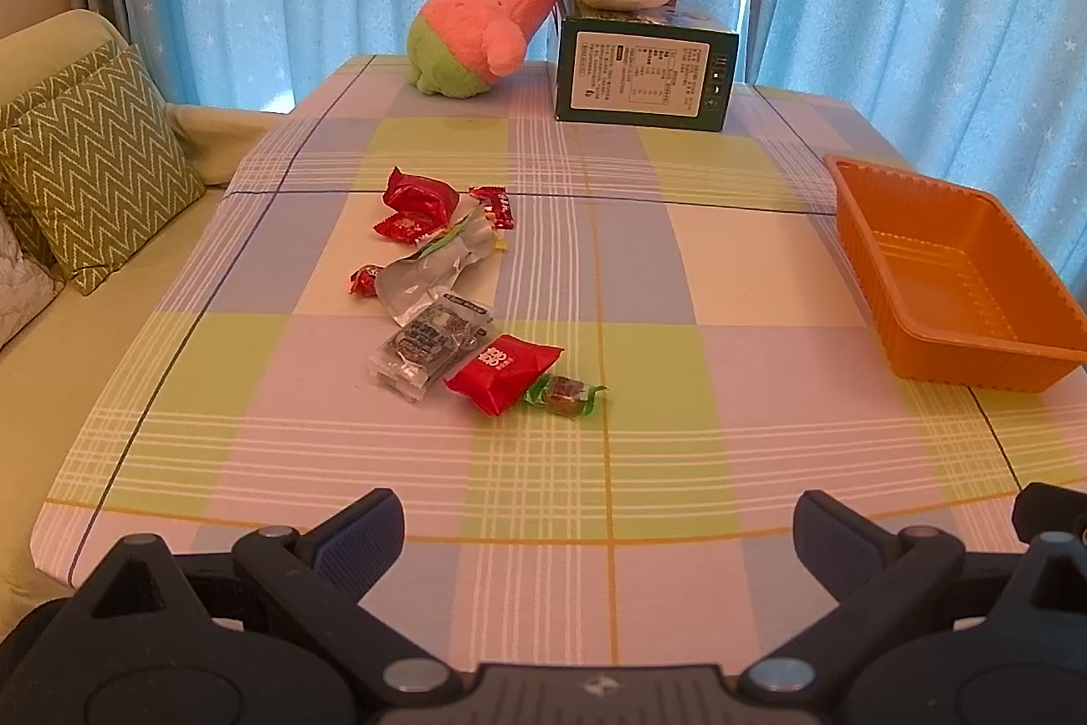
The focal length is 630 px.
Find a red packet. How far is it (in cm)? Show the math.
Position in the image: (504, 364)
Edge pixels: (485, 347), (525, 392)
Size in pixels = √((525 − 485)² + (392 − 347)²) = 60 px
Actual size ≈ 3.6 cm
Distance = focal length × actual size ÷ size in pixels = 630 × 3.6 ÷ 60 = 37.8 cm
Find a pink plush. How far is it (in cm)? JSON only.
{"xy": [483, 29], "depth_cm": 66.8}
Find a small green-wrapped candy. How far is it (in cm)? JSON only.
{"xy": [566, 395], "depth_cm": 37.2}
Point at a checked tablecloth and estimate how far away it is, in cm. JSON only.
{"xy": [617, 485], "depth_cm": 34.5}
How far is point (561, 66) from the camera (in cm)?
65.7
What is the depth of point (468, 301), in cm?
41.4
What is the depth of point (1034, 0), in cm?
75.2
